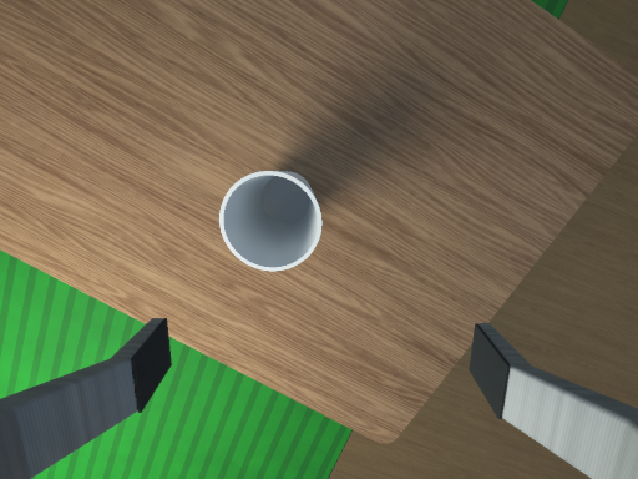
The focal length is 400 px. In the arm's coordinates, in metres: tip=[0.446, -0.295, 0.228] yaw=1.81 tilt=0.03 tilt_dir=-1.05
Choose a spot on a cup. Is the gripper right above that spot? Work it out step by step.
Cup: pixel (271, 220)
Going straight down, the gripper lands at: (329, 202)
Offset right in the image ≈ -0.055 m
Offset up in the image ≈ -0.016 m
Image right, in the arm's axes = (cos(yaw), sin(yaw)) = (cos(1.81), sin(1.81)) = (-0.237, 0.972)
Image up, in the arm's axes = (-sin(yaw), cos(yaw)) = (-0.972, -0.237)
Move = offset right × image right + offset up × image up = -0.055 × (-0.237, 0.972) + (-0.016) × (-0.972, -0.237) = (0.029, -0.050) m
Target = tip + move = (0.446, -0.295) + (0.029, -0.050) = (0.475, -0.345) m
Length of the move = √(0.029² + (-0.050)²) = 0.058 m
Lined up (within 0.02 m)? 0.058 ≥ 0.02, so no
